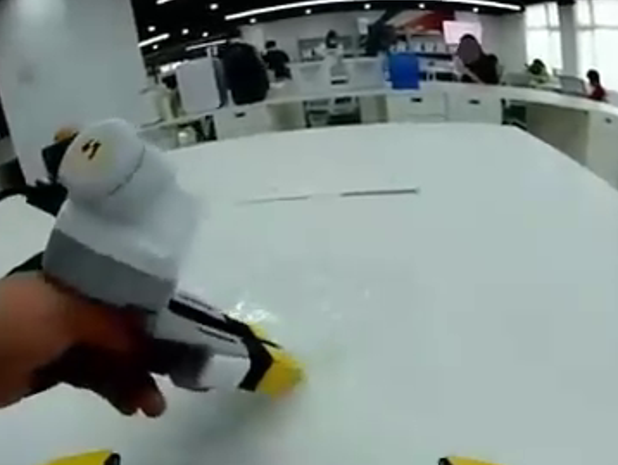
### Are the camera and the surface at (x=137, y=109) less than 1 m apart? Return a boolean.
False

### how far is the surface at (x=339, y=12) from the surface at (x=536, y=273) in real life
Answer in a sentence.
The surface at (x=536, y=273) and the surface at (x=339, y=12) sit about 5.82 m from each other.

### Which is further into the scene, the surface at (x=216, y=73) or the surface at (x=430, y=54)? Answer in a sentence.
Checking the surface at (x=216, y=73) against the surface at (x=430, y=54), the farther from the camera turns out to be the surface at (x=430, y=54).

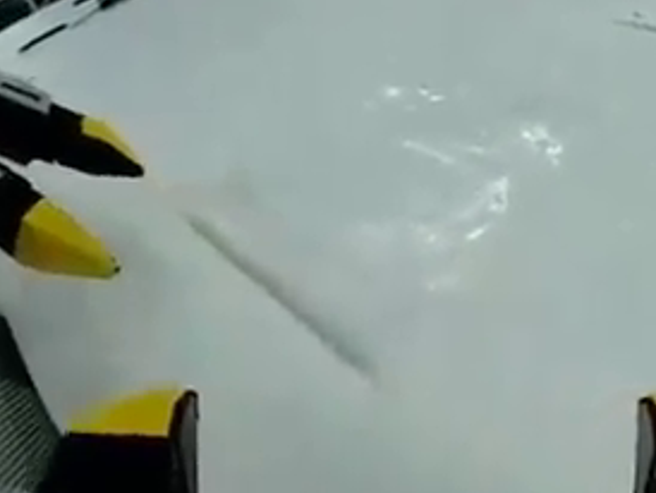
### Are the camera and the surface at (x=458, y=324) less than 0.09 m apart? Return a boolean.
False

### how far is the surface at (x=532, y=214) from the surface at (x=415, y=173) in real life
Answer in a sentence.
The surface at (x=415, y=173) and the surface at (x=532, y=214) sit about 0.08 m from each other.

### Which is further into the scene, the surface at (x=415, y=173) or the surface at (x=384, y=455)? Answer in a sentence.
Checking the surface at (x=415, y=173) against the surface at (x=384, y=455), the farther from the camera turns out to be the surface at (x=415, y=173).

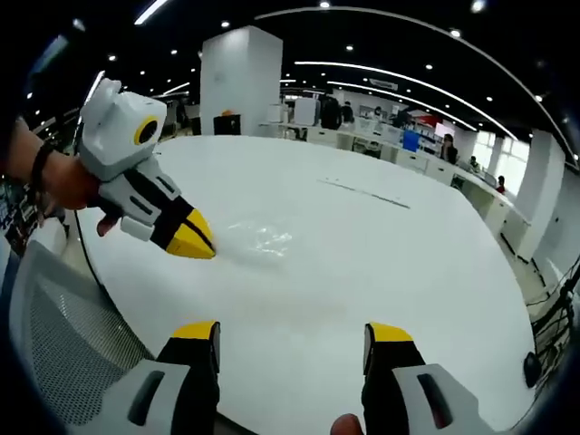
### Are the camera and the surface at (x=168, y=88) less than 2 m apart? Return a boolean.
False

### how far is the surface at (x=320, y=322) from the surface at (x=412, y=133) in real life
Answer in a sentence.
The surface at (x=412, y=133) and the surface at (x=320, y=322) sit about 2.47 m from each other.

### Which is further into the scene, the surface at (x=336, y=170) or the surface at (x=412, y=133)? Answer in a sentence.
Checking the surface at (x=336, y=170) against the surface at (x=412, y=133), the farther from the camera turns out to be the surface at (x=412, y=133).

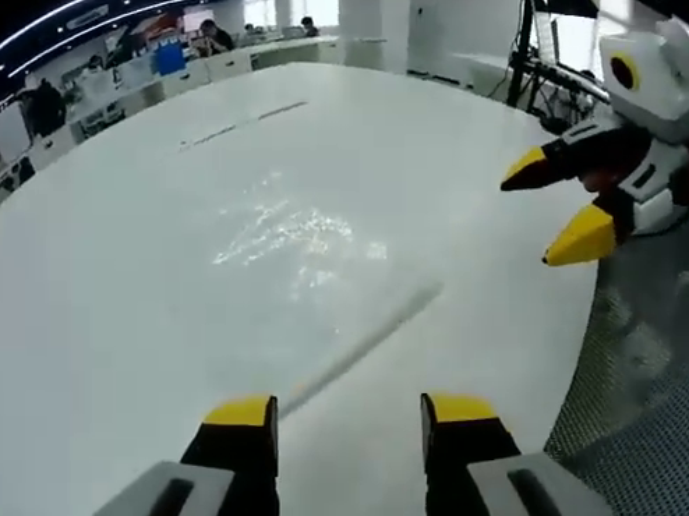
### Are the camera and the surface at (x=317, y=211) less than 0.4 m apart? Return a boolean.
True

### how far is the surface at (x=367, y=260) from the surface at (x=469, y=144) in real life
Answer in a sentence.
The surface at (x=469, y=144) and the surface at (x=367, y=260) sit about 0.31 m from each other.

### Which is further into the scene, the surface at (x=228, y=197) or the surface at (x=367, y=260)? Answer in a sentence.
Checking the surface at (x=228, y=197) against the surface at (x=367, y=260), the farther from the camera turns out to be the surface at (x=228, y=197).

